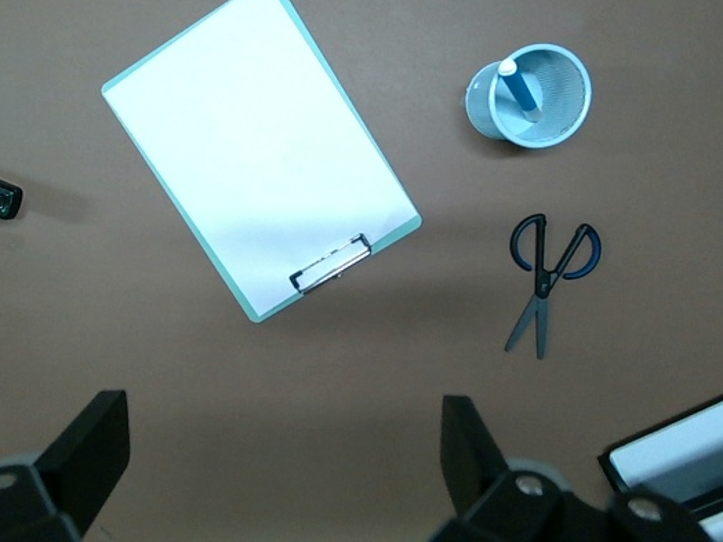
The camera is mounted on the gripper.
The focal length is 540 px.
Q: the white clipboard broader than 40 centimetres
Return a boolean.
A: False
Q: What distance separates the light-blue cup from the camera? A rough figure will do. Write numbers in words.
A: Fifty-four centimetres
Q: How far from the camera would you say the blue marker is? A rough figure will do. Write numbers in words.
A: Forty-six centimetres
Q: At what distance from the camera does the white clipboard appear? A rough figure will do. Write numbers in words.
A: Fifty-seven centimetres
